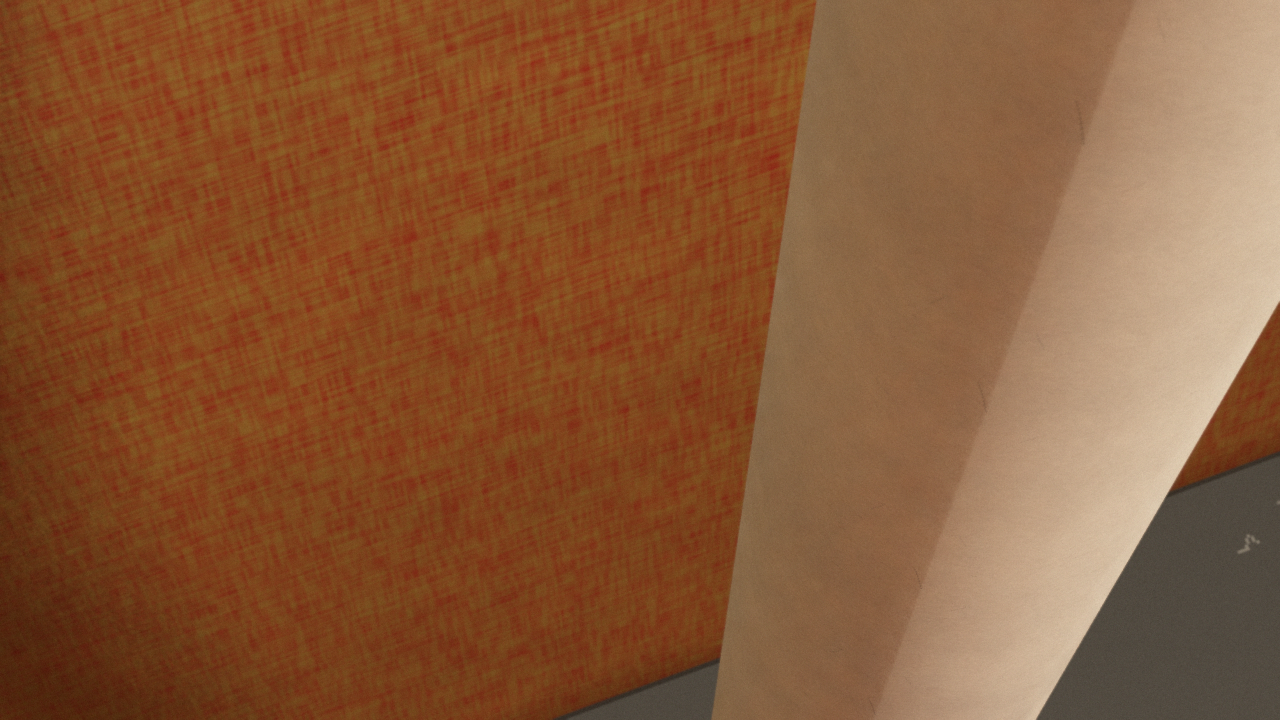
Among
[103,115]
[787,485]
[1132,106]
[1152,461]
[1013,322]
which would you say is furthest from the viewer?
[103,115]

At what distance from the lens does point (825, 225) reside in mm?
287

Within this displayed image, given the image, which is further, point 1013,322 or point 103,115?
point 103,115

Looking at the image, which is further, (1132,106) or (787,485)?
(787,485)

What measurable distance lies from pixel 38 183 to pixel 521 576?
345mm

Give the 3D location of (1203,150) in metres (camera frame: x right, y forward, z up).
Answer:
(0.038, 0.235, 0.014)

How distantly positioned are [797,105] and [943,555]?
0.586 metres

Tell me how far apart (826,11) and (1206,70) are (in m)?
0.048

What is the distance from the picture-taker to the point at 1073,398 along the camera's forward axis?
0.289 metres

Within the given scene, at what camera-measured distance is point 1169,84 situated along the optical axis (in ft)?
0.734

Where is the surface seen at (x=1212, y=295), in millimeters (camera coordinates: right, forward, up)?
(44, 269, 5)

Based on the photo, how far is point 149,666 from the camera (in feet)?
3.542

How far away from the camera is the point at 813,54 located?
0.275m

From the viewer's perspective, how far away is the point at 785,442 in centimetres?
34.8

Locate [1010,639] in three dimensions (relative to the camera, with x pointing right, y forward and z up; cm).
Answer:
(4.0, 37.6, -3.0)

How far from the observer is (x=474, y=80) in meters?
0.849

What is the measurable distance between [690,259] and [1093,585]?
612 millimetres

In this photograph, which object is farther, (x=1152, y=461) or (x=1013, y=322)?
(x=1152, y=461)

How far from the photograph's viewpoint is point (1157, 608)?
2.789 ft

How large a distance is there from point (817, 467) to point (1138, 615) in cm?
52.0

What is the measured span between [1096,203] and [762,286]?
762 millimetres

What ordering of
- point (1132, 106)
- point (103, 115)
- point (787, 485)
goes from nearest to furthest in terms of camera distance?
point (1132, 106), point (787, 485), point (103, 115)

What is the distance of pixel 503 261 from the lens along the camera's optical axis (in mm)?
935
